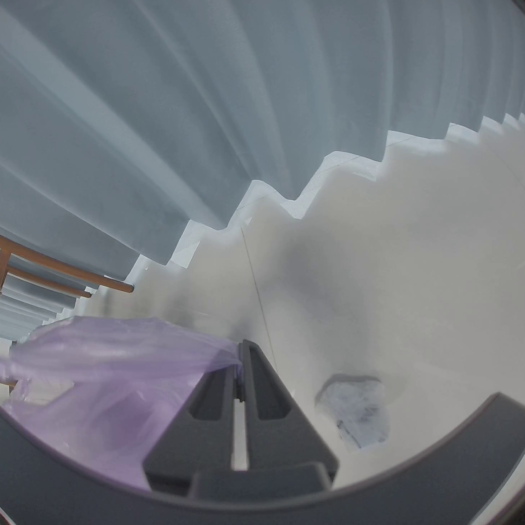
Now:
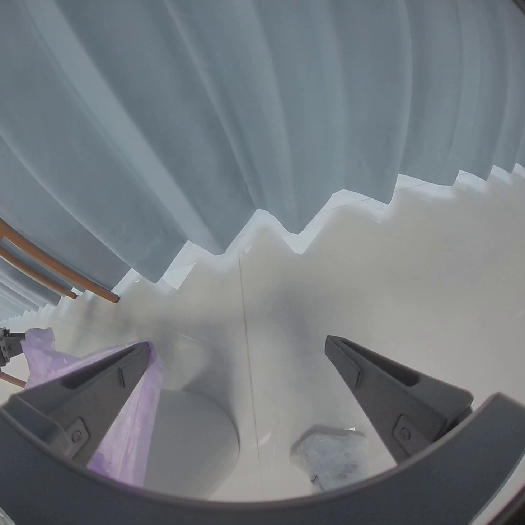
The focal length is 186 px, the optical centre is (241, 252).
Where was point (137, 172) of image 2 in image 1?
[130, 163]
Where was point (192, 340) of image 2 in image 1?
[209, 314]
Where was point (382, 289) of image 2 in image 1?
[382, 243]
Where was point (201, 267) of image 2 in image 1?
[206, 244]
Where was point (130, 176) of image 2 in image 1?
[124, 168]
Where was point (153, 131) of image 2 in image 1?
[141, 120]
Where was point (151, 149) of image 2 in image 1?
[143, 138]
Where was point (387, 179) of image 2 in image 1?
[377, 137]
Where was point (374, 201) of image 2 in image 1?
[367, 159]
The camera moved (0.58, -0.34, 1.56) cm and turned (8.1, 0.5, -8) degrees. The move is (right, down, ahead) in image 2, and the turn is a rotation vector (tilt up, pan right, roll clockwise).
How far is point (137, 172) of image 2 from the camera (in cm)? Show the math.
Same point in image 1: (130, 163)
Lens distortion: too large to triangulate
Depth by eye ~ 31.1 cm
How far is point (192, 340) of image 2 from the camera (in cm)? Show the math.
Same point in image 1: (209, 314)
Lens distortion: too large to triangulate
Depth by eye ~ 34.8 cm
